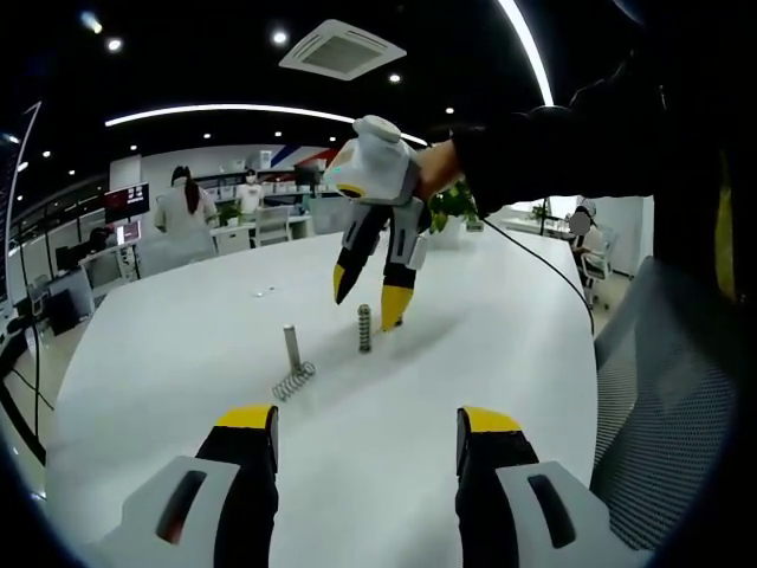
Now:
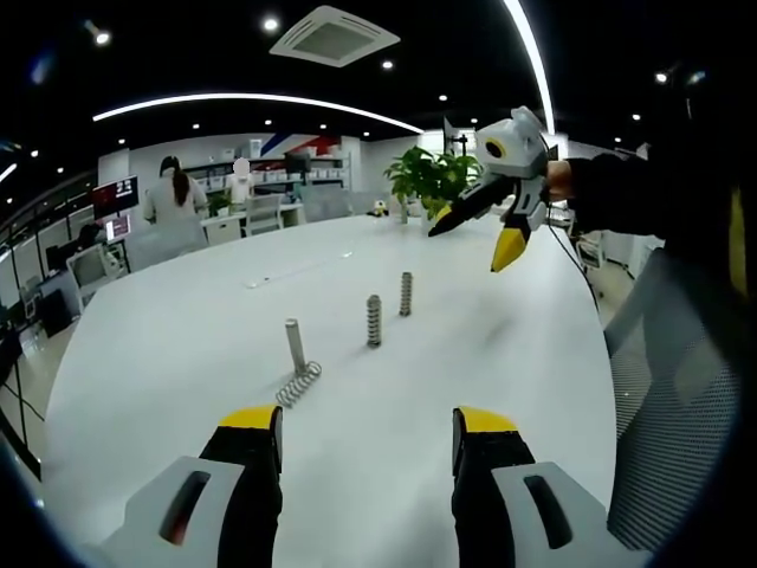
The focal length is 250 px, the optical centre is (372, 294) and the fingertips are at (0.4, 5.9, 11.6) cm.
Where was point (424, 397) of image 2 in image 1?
[419, 400]
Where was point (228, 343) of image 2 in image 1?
[233, 345]
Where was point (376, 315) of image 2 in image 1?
[367, 322]
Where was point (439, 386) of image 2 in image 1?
[433, 389]
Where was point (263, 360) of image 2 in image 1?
[263, 362]
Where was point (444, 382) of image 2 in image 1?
[437, 386]
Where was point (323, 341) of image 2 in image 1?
[320, 345]
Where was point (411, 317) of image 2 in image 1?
[403, 326]
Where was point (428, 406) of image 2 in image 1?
[424, 410]
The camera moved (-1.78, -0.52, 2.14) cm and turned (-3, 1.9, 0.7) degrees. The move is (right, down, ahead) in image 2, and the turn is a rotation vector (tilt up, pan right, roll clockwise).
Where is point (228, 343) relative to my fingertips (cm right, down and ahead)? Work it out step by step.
In image 1: (233, 345)
Lens distortion: too large to triangulate
Depth by eye: about 26.9 cm
Right of the camera: about -17.7 cm
Down from the camera: about 6.1 cm
From the fingertips = (right, down, depth) - fingertips = (-17.7, 6.1, 26.9) - (0.4, 5.9, 11.6) = (-18.1, 0.2, 15.3) cm
Between the fingers? no
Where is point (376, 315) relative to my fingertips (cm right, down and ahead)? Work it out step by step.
In image 1: (367, 322)
Lens distortion: small
With the camera's turn undone = (367, 322) rotated by (3, -1.9, -0.7) degrees = (359, 309)
Disparity in x = 359 - 376 = -17 px
Pixels from centre = 359 - 372 = -13 px
Depth = (focal length * move right - pixels from centre * move ahead) / disparity = (250 * (-1.78) - (-13) * 2.14) / (-17) = (-445 - (-27.82)) / (-17) = -417.18 / (-17) = 24.5 cm
Right of the camera = (x - centre x) * depth / focal length = (376 - 372) * 24.5 / 250 = 0.4 cm
Down from the camera = (y - centre y) * depth / focal length = (315 - 294) * 24.5 / 250 = 2.1 cm
From the fingertips = (right, down, depth) - fingertips = (0.4, 2.1, 24.5) - (0.4, 5.9, 11.6) = (0.0, -3.8, 12.9) cm
Between the fingers? no
